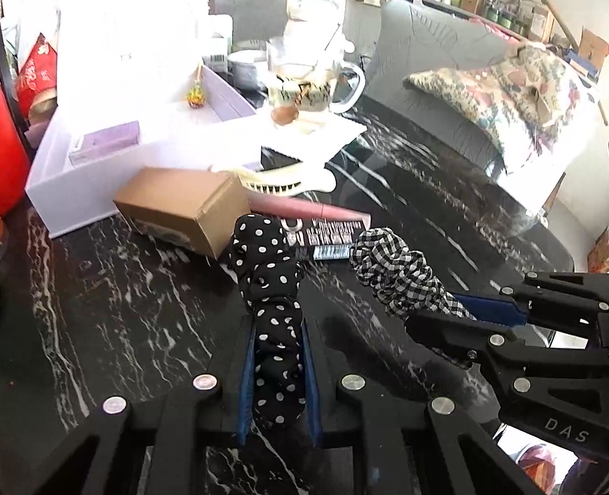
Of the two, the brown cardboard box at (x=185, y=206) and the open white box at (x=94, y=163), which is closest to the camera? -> The brown cardboard box.
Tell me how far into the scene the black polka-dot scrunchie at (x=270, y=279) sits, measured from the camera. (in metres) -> About 0.122 metres.
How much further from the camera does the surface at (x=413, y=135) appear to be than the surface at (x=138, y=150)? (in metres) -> About 0.185 metres.
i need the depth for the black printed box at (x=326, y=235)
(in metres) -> About 0.212 metres.
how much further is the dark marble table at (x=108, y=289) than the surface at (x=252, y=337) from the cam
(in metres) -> About 0.078 metres.
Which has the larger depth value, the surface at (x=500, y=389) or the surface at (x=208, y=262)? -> The surface at (x=208, y=262).
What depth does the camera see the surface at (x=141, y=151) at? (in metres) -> About 0.206 metres.
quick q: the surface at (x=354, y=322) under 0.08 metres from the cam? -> No.
